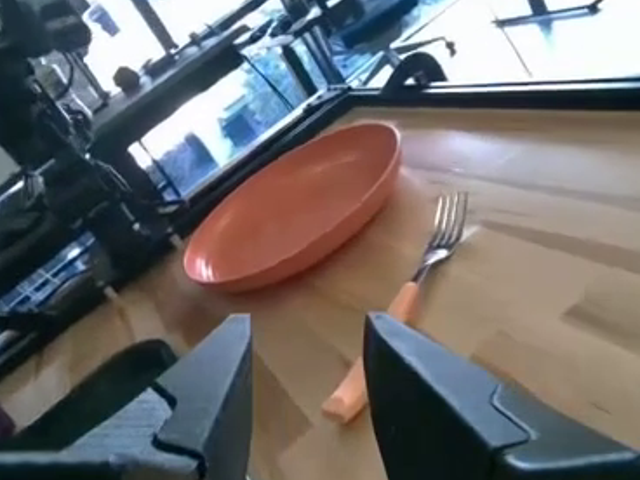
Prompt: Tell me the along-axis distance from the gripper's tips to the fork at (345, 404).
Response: About 6.6 in, forward only.

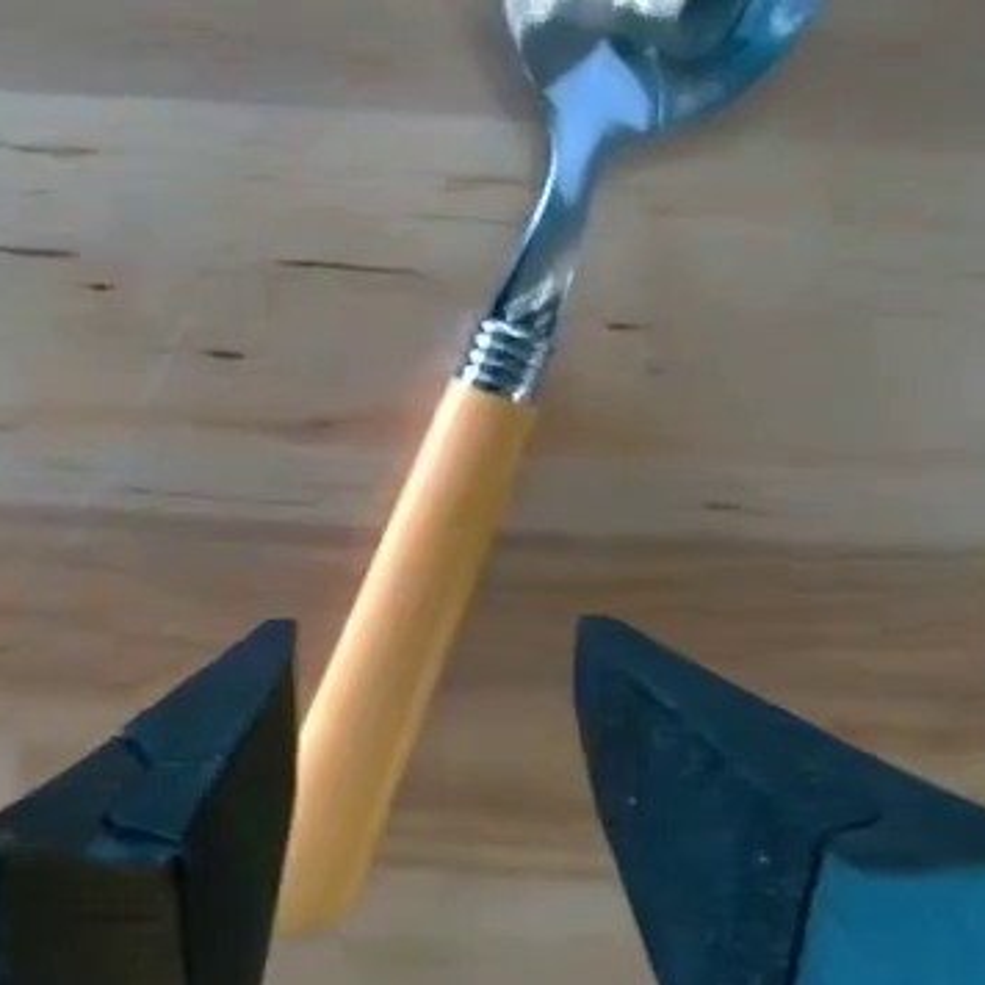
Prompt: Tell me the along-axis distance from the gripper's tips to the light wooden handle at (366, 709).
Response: About 0.7 in, forward only.

